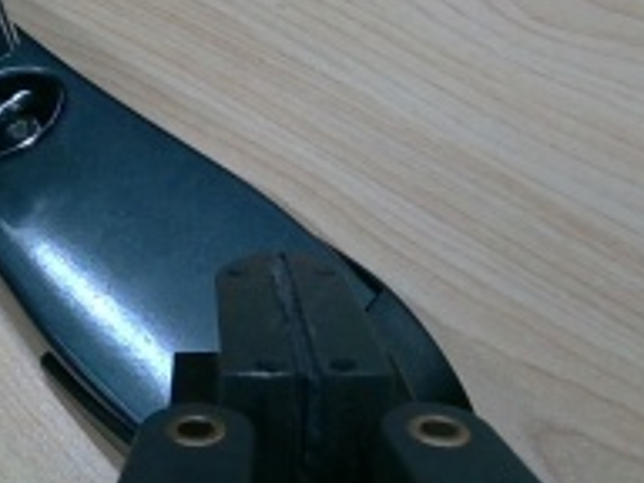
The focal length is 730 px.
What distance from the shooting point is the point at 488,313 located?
13.8 cm

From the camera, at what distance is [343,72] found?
17.5 cm

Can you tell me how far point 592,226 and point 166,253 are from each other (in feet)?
0.271

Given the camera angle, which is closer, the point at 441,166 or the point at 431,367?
the point at 431,367

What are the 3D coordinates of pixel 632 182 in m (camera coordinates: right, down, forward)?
(0.061, -0.012, 0.157)

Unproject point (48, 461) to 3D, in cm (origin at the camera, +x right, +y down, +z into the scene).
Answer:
(-4.6, 3.7, 11.6)

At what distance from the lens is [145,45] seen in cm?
18.0

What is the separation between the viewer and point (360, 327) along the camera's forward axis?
0.080 meters

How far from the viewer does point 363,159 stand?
0.159 metres

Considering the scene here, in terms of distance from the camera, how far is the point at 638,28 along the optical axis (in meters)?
0.185

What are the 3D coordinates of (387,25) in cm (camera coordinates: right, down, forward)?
(1.5, -5.3, 18.5)

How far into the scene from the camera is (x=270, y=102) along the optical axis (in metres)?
0.169

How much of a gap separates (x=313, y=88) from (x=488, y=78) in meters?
0.039

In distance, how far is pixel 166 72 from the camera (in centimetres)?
17.4

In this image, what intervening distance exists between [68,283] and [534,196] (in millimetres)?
93

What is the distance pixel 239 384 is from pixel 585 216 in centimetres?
10.1

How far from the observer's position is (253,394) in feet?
0.235

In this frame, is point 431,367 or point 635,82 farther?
point 635,82

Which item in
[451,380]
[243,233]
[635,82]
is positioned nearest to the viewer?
[451,380]

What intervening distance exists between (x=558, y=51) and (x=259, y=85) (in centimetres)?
7.0

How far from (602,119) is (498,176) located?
0.029 meters

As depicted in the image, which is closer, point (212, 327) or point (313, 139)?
point (212, 327)

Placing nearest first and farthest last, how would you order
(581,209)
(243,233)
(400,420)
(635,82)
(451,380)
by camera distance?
(400,420) → (451,380) → (243,233) → (581,209) → (635,82)
